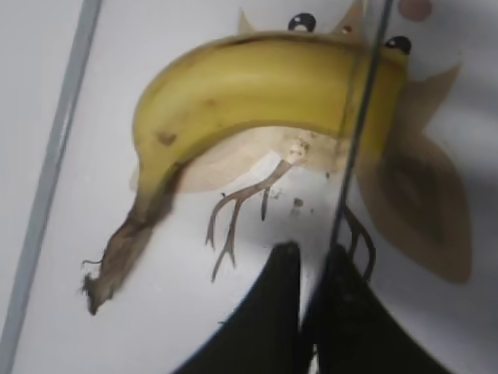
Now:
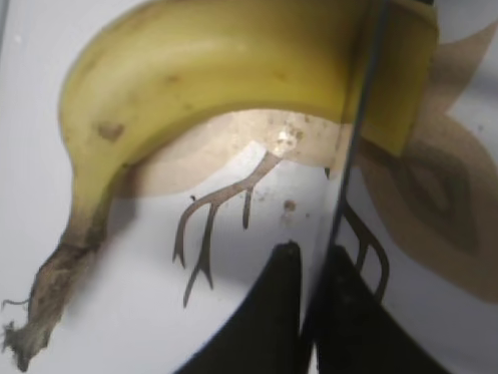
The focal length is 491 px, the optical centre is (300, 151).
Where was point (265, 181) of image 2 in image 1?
[279, 183]
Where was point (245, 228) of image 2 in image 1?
[263, 219]
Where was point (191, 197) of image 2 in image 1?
[222, 193]
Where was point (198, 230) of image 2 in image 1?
[226, 220]
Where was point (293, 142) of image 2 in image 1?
[302, 153]
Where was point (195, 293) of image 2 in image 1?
[221, 271]
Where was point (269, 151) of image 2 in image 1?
[283, 159]
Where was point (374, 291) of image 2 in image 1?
[362, 273]
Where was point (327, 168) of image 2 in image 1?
[327, 173]
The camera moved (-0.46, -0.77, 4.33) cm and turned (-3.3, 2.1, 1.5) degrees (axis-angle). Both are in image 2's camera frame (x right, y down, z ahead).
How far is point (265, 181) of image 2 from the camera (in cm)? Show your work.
In image 1: (279, 183)
Lens distortion: small
With the camera's turn undone = (279, 183) rotated by (3.3, -2.1, -1.5) degrees = (261, 155)
Parallax in y = 155 - 181 = -26 px
Pixels from centre = 155 - 151 = 4 px
Depth = (focal length * move down - pixels from centre * move ahead) / parallax = (491 * (-0.77) - 4 * 4.33) / (-26) = (-378.07 - 17.32) / (-26) = -395.39 / (-26) = 15.2 cm
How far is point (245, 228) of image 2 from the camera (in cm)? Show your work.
In image 1: (263, 219)
Lens distortion: small
With the camera's turn undone = (263, 219) rotated by (3.3, -2.1, -1.5) degrees = (247, 192)
Parallax in y = 192 - 228 = -36 px
Pixels from centre = 192 - 151 = 41 px
Depth = (focal length * move down - pixels from centre * move ahead) / parallax = (491 * (-0.77) - 41 * 4.33) / (-36) = (-378.07 - 177.53) / (-36) = -555.6 / (-36) = 15.4 cm
